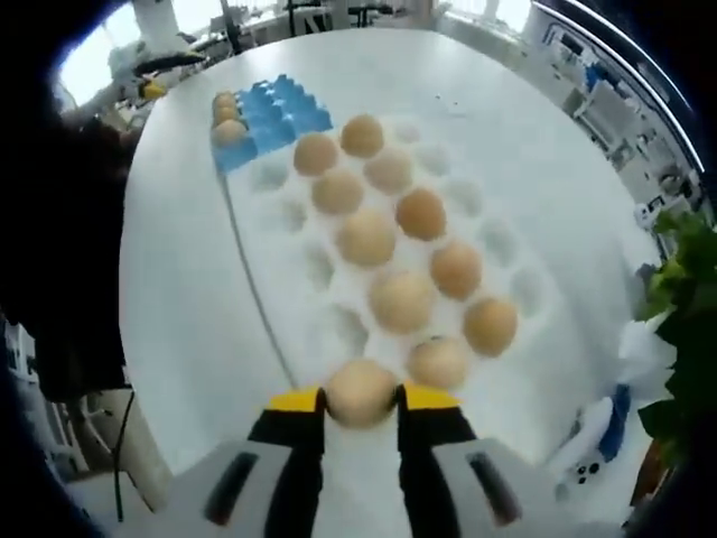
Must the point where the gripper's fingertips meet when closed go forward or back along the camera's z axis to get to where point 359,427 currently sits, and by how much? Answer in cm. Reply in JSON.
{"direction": "back", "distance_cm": 3.8}

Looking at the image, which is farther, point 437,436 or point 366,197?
point 366,197

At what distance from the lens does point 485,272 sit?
16.8cm

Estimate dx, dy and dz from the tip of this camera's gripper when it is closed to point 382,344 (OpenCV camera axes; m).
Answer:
(0.003, -0.009, 0.025)

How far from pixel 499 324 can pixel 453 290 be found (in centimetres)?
4.2

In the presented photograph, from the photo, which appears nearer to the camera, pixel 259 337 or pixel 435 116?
pixel 259 337

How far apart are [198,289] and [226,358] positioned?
7.6cm

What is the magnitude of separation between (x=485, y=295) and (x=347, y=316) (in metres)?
0.102

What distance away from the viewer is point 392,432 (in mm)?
151

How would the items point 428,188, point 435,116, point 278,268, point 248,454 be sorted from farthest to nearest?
point 435,116 > point 428,188 > point 278,268 > point 248,454

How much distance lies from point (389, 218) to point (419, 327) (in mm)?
89

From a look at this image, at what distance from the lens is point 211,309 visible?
0.191 meters

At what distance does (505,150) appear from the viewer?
0.274 metres

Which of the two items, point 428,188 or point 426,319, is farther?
point 428,188

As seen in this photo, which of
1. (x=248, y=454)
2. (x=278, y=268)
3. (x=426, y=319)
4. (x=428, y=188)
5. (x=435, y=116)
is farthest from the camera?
(x=435, y=116)

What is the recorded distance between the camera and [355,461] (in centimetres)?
15.1

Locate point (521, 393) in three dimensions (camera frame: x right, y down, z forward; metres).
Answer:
(0.137, 0.101, 0.148)

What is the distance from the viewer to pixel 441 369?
0.450 feet

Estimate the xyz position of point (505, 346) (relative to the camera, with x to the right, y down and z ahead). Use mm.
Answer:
(104, 51, 142)

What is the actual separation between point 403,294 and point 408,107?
31.2 centimetres

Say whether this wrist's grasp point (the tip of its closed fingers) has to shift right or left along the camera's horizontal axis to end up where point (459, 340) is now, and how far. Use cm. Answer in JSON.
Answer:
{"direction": "right", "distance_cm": 5.7}

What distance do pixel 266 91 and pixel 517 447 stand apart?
546 millimetres

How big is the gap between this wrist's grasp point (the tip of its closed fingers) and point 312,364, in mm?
52

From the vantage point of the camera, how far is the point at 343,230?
178 mm

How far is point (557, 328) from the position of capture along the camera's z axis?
0.171 meters

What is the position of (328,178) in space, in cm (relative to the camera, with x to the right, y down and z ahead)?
(-2.7, -8.2, 18.7)

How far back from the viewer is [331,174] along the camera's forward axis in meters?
0.188
